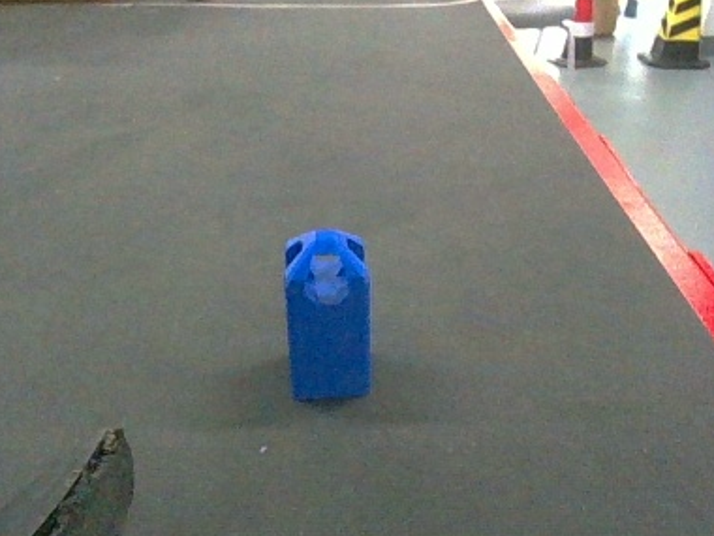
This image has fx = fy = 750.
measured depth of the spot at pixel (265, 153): 78.9 cm.
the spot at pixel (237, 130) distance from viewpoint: 84.7 cm.
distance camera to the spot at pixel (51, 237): 62.1 cm.
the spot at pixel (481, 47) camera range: 114.0 cm.
